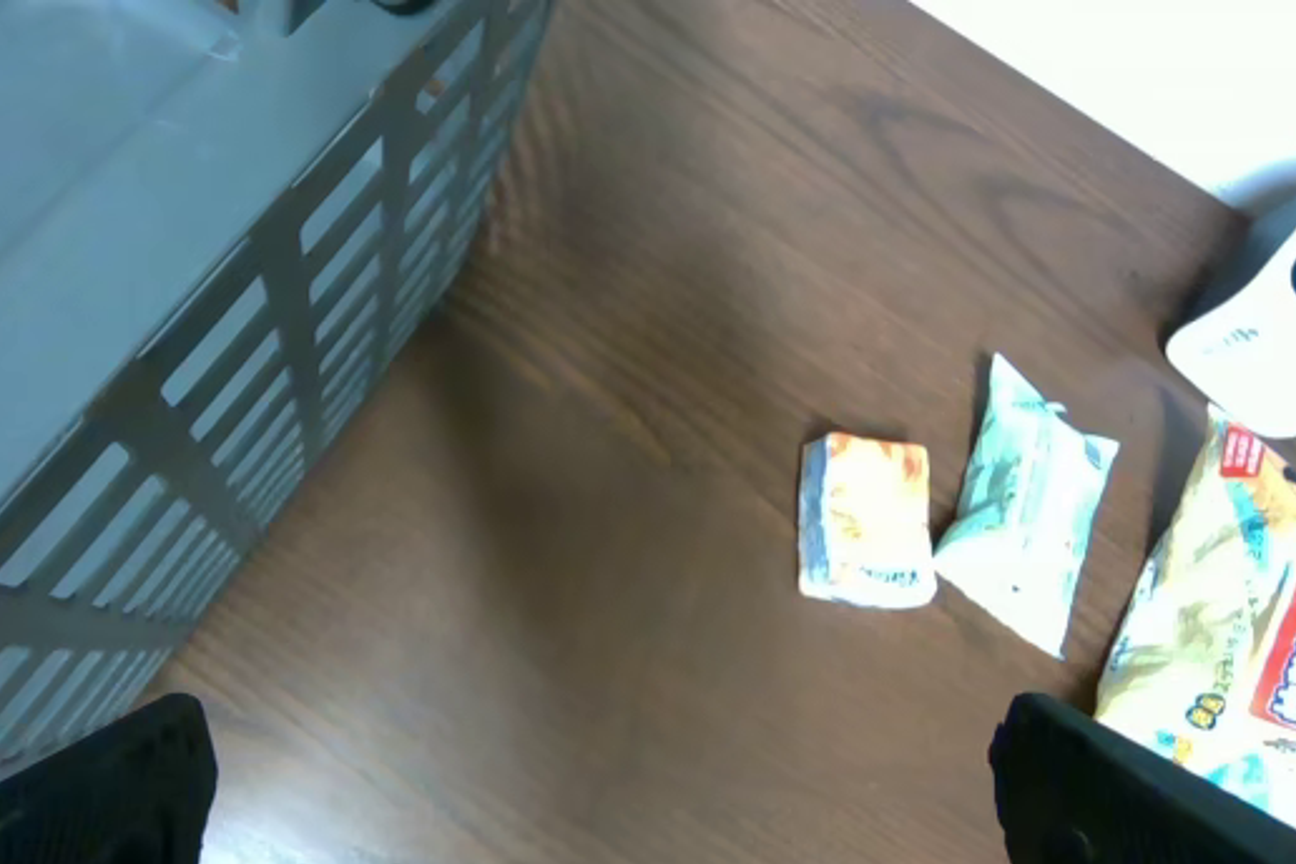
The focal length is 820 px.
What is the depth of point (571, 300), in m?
0.391
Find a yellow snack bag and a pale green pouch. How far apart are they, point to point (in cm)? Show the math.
Yellow snack bag: at (1247, 686), depth ≈ 34.7 cm
Pale green pouch: at (1010, 551), depth ≈ 36.3 cm
Gap across the image ≈ 11.0 cm
Depth gap = 36.3 − 34.7 = 1.6 cm
Total distance = √(gap across the image² + depth gap²) = √(11.0² + 1.6²) = 11.1 cm
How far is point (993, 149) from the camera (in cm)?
48.0
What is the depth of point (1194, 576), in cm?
38.8
